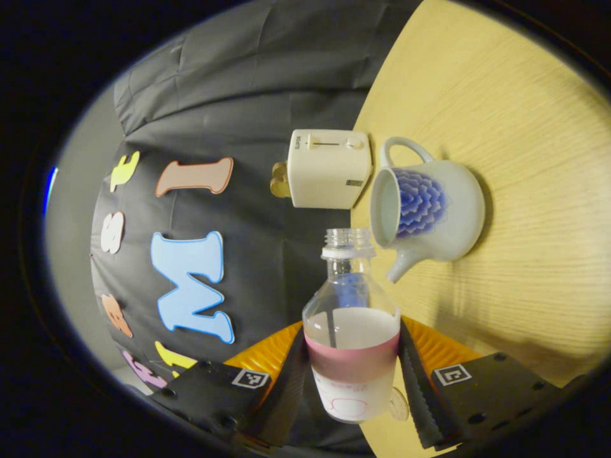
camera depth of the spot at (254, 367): 0.078 m
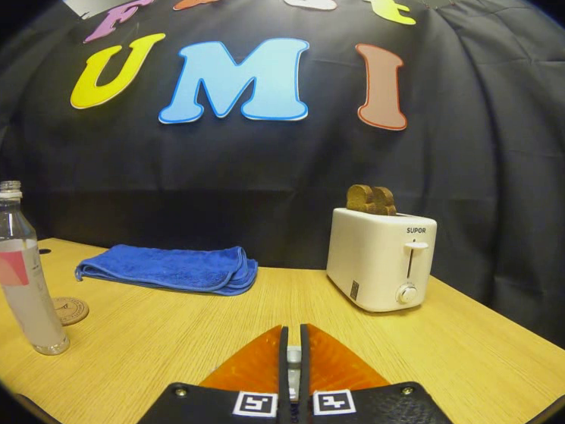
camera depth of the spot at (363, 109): 0.515 m
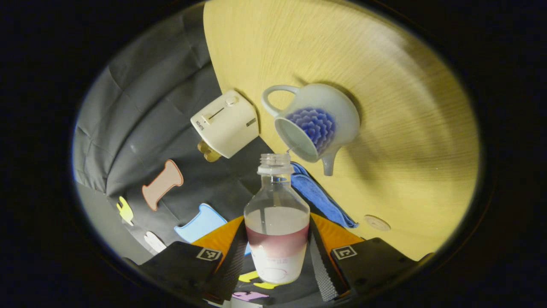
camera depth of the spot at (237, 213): 0.535 m
